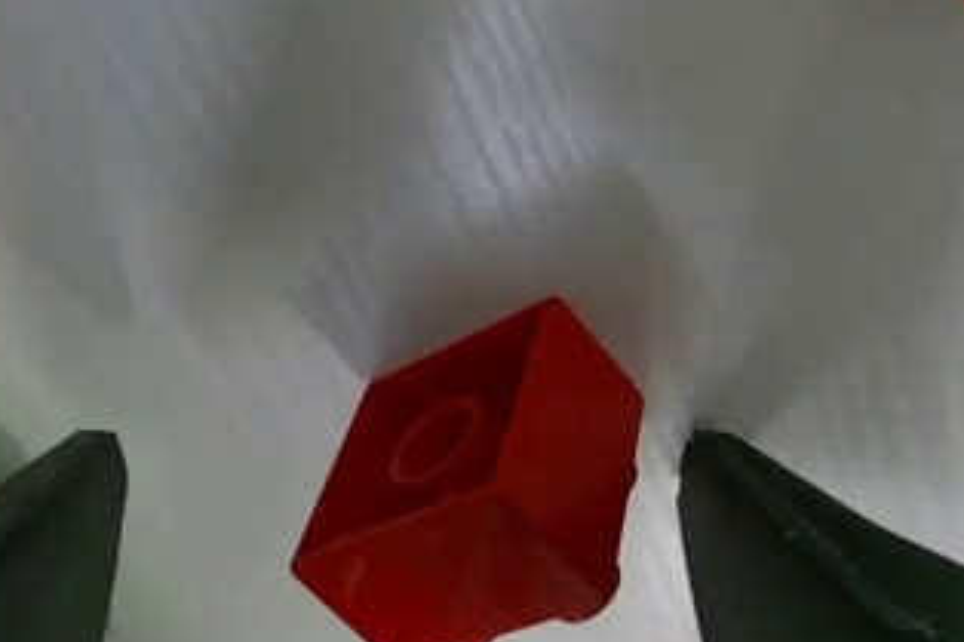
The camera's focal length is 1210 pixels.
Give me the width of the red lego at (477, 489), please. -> Approximately 4.3cm
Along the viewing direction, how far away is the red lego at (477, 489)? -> Approximately 12.2cm
